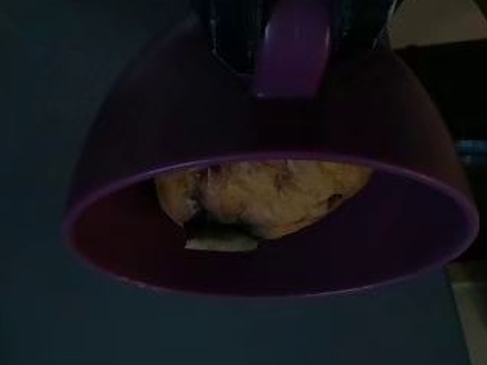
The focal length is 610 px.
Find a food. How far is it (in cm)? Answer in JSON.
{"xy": [230, 205], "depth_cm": 17.7}
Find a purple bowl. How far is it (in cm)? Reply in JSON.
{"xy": [176, 113], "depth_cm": 9.6}
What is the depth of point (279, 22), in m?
0.08
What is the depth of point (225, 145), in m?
0.10
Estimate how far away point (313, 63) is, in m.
0.09
